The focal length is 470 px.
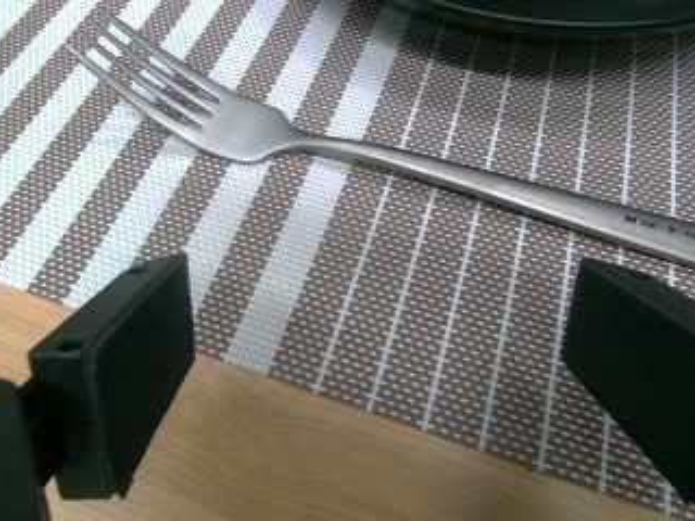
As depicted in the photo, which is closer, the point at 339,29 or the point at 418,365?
the point at 418,365

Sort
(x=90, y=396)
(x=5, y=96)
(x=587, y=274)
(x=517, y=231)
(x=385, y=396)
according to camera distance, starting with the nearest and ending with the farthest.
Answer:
(x=90, y=396), (x=587, y=274), (x=385, y=396), (x=517, y=231), (x=5, y=96)

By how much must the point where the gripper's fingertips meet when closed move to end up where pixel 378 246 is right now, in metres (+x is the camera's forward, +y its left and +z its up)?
(0.013, -0.003, 0.010)

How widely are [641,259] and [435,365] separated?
0.207ft

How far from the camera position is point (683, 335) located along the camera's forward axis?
2.67 inches

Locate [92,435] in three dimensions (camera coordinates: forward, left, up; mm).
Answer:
(60, 33, -23)

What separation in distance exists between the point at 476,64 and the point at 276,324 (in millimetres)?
109

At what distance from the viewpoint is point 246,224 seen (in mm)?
129

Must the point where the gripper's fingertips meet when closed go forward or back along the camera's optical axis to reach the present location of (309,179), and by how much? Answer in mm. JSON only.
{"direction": "forward", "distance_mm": 23}

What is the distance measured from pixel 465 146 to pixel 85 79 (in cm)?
12.6

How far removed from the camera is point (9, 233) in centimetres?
12.7

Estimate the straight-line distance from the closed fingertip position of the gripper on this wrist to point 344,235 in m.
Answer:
0.020

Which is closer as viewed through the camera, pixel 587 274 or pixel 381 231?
pixel 587 274

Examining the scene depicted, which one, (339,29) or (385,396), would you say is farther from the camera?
(339,29)

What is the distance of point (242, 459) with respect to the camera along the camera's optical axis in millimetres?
102

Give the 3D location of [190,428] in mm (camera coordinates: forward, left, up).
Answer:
(104, 35, -38)

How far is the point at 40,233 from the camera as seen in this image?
127mm

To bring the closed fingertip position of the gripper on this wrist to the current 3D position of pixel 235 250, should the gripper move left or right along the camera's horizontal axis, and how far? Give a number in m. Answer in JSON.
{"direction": "left", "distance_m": 0.035}

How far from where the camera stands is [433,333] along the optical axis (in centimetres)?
11.5

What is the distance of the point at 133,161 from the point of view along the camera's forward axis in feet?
0.454

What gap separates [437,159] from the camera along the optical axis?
0.133m

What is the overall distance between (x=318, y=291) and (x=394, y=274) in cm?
2.0

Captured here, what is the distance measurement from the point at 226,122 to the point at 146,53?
4.6 cm

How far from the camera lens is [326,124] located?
14.5cm

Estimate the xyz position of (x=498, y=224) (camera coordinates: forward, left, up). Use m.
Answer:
(0.129, -0.041, 0.010)

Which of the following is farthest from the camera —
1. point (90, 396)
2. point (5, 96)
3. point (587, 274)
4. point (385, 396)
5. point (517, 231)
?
point (5, 96)
